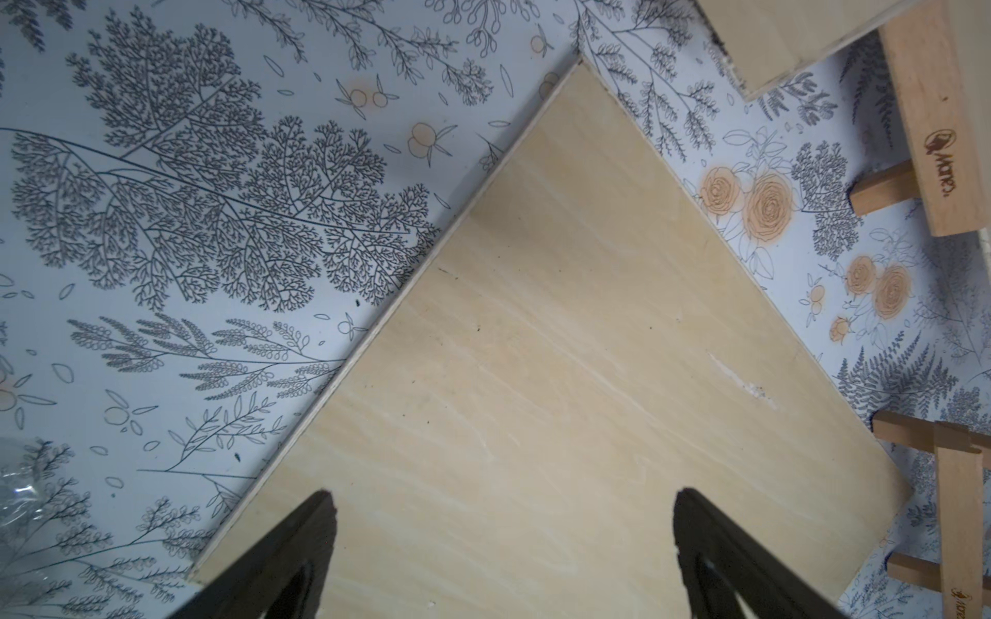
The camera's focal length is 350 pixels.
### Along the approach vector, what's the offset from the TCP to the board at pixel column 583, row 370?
103 millimetres forward.

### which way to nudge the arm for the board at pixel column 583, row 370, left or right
Right, that's it.

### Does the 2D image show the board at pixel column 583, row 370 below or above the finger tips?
The board at pixel column 583, row 370 appears above the finger tips in the 2D image.

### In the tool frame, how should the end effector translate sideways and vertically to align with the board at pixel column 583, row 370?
You'd move 48 millimetres right and 34 millimetres down.

